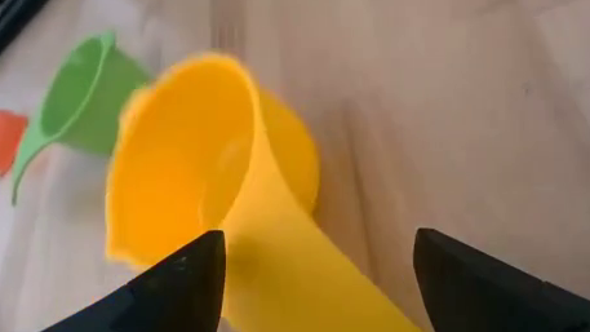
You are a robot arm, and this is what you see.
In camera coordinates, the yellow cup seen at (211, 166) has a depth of 17.6 centimetres.
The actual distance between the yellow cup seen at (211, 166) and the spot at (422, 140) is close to 8.6 centimetres.
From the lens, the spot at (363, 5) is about 18.0 centimetres away.
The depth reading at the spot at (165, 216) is 16.7 centimetres.
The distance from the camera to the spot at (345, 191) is 15.0 centimetres.
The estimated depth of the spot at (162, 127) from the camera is 16.5 centimetres.
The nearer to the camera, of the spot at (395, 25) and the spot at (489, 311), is the spot at (489, 311).
